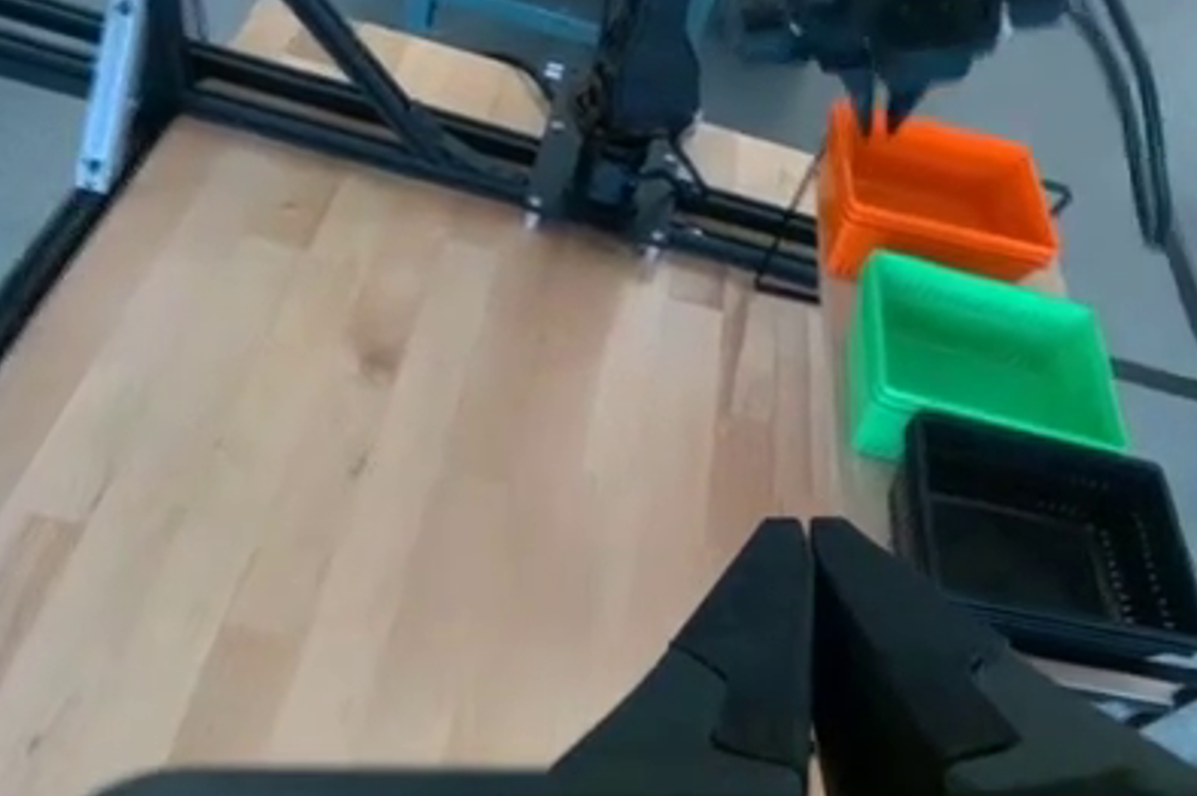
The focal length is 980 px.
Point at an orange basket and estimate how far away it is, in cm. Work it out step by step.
Pixel: (931, 189)
Edges: (821, 189), (1040, 189)
Span in the image = 1040 − 821 = 219 px
Real span ≈ 16.3 cm
Depth = focal length × real span ÷ span in the image = 980 × 16.3 ÷ 219 = 72.9 cm
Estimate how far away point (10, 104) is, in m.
1.79
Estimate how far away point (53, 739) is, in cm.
50.9
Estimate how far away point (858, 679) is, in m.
0.08
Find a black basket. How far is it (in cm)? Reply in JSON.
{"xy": [1034, 518], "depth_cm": 59.6}
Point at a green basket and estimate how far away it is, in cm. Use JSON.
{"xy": [979, 350], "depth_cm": 64.9}
